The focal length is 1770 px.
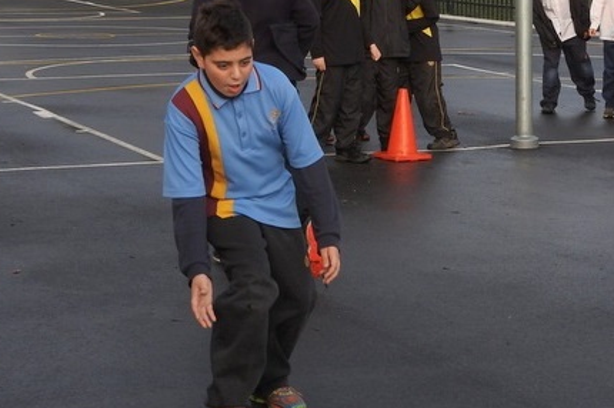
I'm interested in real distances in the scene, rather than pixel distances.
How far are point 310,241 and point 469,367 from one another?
7.91ft

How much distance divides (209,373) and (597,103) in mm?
10857

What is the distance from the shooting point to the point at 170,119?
6.06 meters

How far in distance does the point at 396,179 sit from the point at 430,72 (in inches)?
63.6

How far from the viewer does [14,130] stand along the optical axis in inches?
622

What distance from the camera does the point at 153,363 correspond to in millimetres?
7446

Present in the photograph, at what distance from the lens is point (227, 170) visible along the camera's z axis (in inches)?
242

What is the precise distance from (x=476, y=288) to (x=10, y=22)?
23945mm

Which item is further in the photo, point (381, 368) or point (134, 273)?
point (134, 273)

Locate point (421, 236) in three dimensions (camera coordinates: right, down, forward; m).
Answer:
(0.67, 0.19, 10.33)

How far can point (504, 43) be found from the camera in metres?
25.6

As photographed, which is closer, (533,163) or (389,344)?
(389,344)

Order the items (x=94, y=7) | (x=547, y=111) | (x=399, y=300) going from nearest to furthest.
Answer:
(x=399, y=300), (x=547, y=111), (x=94, y=7)

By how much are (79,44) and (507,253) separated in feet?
56.5

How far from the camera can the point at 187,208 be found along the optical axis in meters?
5.98

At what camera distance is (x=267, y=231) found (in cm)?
623

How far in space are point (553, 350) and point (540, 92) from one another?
1142 cm

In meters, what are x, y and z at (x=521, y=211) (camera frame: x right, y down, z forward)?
(1.36, 0.05, 11.16)

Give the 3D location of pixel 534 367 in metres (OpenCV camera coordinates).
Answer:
(0.94, 0.67, 7.26)

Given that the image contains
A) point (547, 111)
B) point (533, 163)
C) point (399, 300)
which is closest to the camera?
point (399, 300)

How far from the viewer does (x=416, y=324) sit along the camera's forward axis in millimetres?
8057

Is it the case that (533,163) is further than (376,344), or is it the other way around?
(533,163)

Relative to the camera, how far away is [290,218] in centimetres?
632
